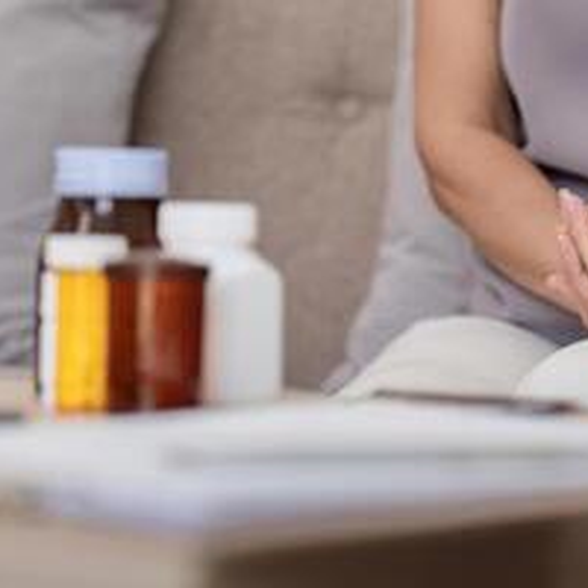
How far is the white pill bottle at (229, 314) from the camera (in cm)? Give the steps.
Edge pixels: (206, 201), (258, 400)
True size ≈ 9.9 cm
Size in the image = √((258 - 206)² + (400 - 201)²) = 206 px
Focal length ≈ 3080 px
Depth = focal length × true size / size in the image = 3080 × 9.9 / 206 = 148.0 cm
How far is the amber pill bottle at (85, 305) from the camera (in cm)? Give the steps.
Edge pixels: (114, 146), (77, 410)
True size ≈ 13.4 cm
Size in the image = √((114 - 77)² + (410 - 146)²) = 267 px
Depth = focal length × true size / size in the image = 3080 × 13.4 / 267 = 154.6 cm
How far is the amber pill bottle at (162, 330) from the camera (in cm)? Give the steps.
Edge pixels: (155, 249), (155, 410)
True size ≈ 7.4 cm
Size in the image = 410 - 249 = 161 px
Depth = focal length × true size / size in the image = 3080 × 7.4 / 161 = 141.6 cm
